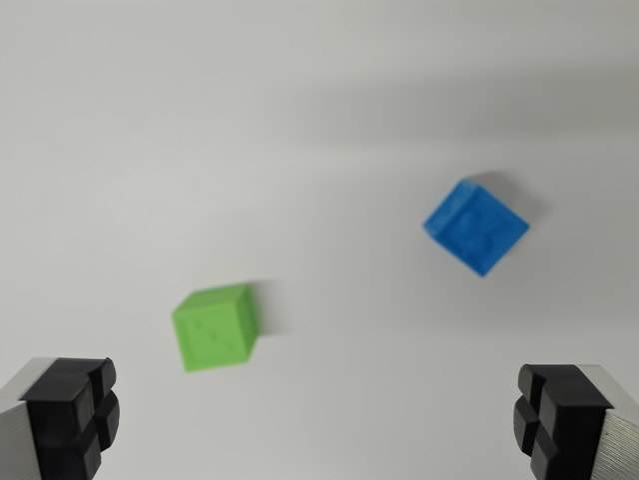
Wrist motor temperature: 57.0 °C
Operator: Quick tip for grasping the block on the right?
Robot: Rotate gripper to align with its flat sides
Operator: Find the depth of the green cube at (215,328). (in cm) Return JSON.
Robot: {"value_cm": 42.3}
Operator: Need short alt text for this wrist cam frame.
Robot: Two coloured cubes on a pale surface
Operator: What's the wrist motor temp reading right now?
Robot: The wrist motor is reading 57.0 °C.
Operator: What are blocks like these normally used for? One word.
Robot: Play
